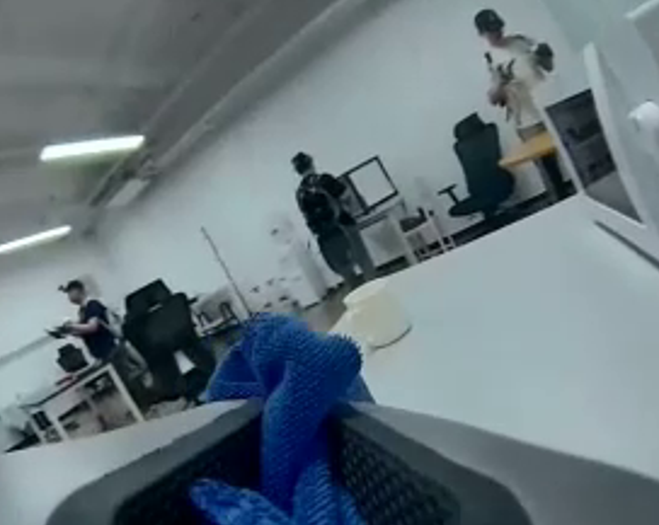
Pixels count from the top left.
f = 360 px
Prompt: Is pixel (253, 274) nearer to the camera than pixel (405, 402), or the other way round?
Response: pixel (405, 402)

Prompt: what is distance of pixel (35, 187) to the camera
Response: 12.9 feet

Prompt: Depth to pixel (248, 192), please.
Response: 14.2 feet

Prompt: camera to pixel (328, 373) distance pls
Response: 0.3 feet

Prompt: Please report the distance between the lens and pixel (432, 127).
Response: 10.7 feet

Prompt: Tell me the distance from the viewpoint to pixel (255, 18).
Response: 10.1 feet

